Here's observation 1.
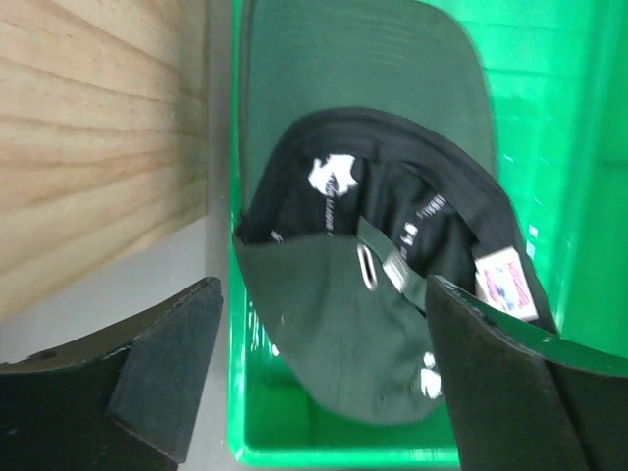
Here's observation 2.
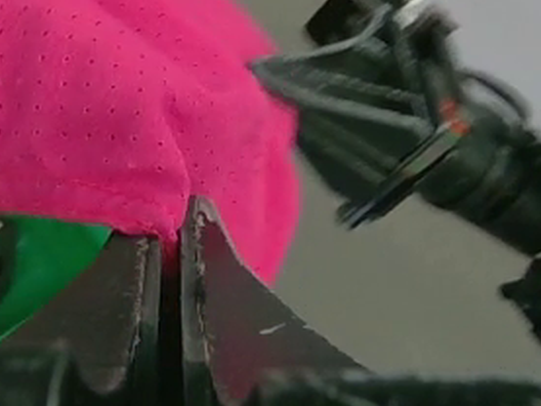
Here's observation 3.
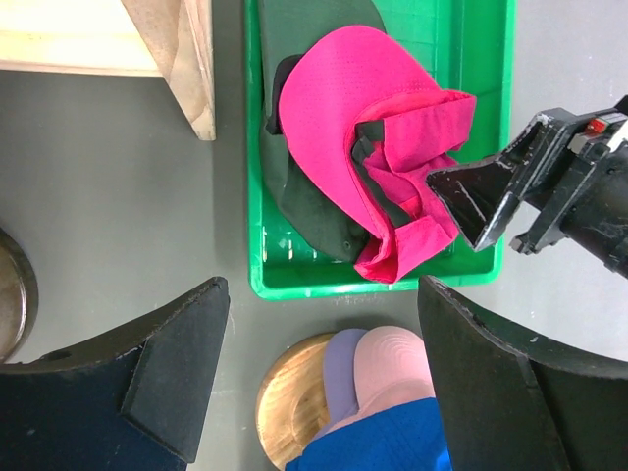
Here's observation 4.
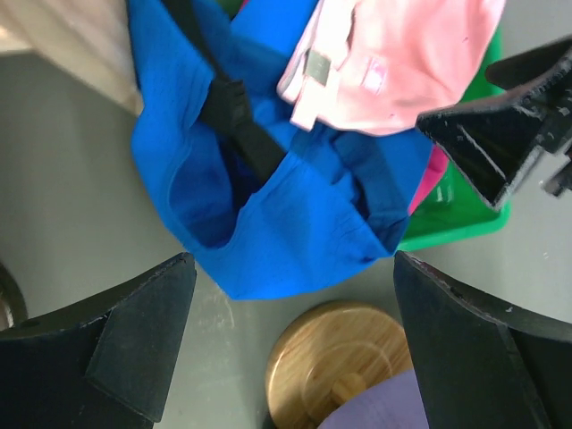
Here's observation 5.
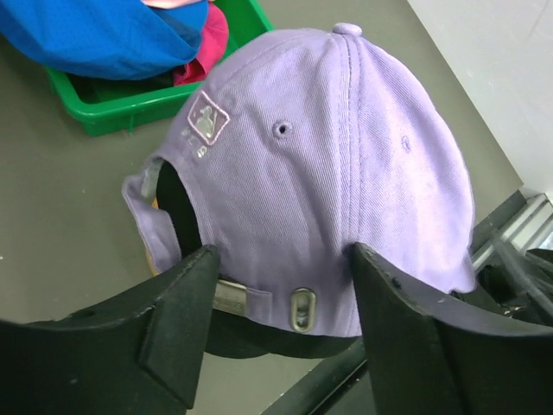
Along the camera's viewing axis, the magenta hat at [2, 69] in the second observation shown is 13.4 centimetres out.
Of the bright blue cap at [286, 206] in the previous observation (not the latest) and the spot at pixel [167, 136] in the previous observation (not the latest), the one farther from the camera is the bright blue cap at [286, 206] in the previous observation (not the latest).
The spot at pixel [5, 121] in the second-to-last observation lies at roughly 26.8 centimetres from the camera.
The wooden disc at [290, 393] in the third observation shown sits 37.4 centimetres from the camera.
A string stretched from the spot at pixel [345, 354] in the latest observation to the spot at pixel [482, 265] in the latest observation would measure 27.8 centimetres.
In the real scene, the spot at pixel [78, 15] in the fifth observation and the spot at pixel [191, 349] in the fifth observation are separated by 23.6 centimetres, point to point.
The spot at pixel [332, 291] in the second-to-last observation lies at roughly 34.6 centimetres from the camera.
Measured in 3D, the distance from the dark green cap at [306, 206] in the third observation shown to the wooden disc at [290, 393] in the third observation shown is 19.1 centimetres.
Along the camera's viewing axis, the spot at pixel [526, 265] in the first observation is 25.5 centimetres out.
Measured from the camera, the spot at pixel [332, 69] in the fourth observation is 24.4 centimetres away.
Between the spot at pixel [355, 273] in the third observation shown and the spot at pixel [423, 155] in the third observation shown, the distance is 12.6 centimetres.
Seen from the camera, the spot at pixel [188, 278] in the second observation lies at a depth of 10.3 centimetres.
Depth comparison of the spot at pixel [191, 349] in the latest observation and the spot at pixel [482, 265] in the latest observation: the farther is the spot at pixel [482, 265] in the latest observation.
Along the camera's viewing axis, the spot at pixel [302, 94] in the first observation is 20.0 centimetres out.
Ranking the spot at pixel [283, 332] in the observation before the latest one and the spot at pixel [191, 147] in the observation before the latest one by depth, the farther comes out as the spot at pixel [283, 332] in the observation before the latest one.
